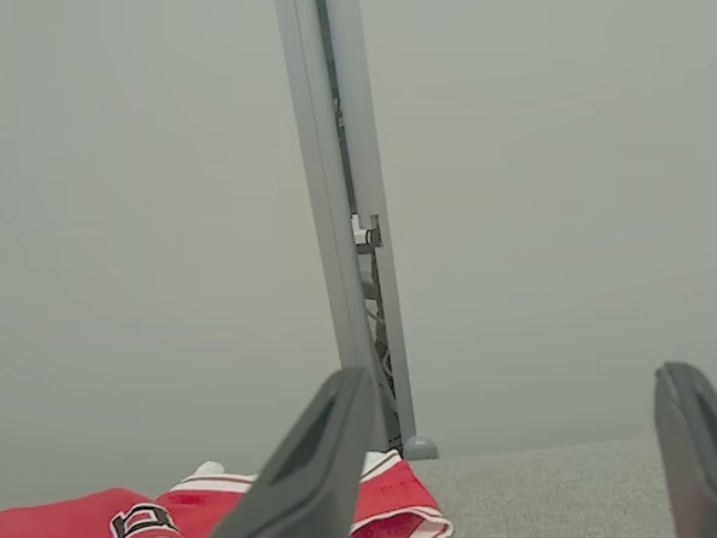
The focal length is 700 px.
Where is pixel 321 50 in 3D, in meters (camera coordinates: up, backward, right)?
(0.211, -0.720, -0.033)

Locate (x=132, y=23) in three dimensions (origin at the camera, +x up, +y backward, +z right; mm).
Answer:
(232, -744, -209)

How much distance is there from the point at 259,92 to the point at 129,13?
137 millimetres

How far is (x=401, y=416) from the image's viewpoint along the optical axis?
80.4 cm

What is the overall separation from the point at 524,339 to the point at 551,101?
0.253 m

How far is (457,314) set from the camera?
2.497 feet

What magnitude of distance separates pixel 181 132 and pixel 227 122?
0.159ft

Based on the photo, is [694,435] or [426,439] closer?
[694,435]

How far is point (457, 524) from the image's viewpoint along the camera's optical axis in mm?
405

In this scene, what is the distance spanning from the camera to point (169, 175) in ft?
2.535

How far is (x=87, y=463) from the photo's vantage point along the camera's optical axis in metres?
0.876

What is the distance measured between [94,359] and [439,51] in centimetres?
50.0

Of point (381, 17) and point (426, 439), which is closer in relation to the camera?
point (381, 17)

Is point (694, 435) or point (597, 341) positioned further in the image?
point (597, 341)

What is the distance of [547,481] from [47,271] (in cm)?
59.9

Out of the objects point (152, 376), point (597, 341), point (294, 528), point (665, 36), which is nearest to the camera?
point (294, 528)

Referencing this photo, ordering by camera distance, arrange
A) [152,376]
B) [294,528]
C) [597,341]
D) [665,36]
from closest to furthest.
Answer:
1. [294,528]
2. [665,36]
3. [597,341]
4. [152,376]

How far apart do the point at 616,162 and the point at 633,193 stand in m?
0.037

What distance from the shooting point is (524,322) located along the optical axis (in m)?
0.749

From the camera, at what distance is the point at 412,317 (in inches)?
30.39

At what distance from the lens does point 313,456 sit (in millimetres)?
91

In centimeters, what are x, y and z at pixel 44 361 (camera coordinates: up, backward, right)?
(-10.4, -85.0, -33.9)

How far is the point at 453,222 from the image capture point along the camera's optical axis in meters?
0.737
